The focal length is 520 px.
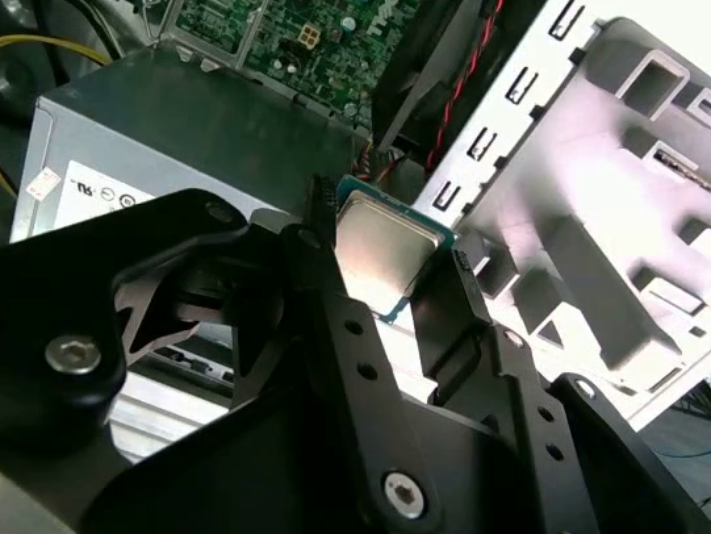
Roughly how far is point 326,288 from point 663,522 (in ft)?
0.233

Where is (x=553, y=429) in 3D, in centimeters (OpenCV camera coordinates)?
(3.5, 2.8, 9.1)

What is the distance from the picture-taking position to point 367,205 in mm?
142

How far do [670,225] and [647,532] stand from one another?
348mm

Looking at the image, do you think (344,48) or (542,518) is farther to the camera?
(344,48)

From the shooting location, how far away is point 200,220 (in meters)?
0.101

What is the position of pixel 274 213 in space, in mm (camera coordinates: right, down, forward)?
(-20, -13, 128)

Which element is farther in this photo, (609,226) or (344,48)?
(609,226)

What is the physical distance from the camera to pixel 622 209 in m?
0.373

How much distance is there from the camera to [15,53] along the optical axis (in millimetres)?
323

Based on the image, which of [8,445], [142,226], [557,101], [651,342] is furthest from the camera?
[557,101]

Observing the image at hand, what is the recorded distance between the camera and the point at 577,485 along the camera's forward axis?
0.080m

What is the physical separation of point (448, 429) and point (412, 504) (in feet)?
0.085

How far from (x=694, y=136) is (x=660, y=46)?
0.229 feet

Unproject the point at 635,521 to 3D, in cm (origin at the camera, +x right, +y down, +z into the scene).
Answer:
(5.0, 4.6, 9.3)

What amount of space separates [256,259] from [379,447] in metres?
0.052

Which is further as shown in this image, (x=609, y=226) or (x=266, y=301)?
(x=609, y=226)

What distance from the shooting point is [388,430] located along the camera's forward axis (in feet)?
0.231

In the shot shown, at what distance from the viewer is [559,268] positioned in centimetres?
36.3

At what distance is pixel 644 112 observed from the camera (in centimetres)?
30.5

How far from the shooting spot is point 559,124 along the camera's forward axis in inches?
13.50

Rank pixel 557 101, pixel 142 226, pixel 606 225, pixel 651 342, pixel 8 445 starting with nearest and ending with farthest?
1. pixel 8 445
2. pixel 142 226
3. pixel 651 342
4. pixel 557 101
5. pixel 606 225

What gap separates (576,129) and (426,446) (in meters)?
0.319
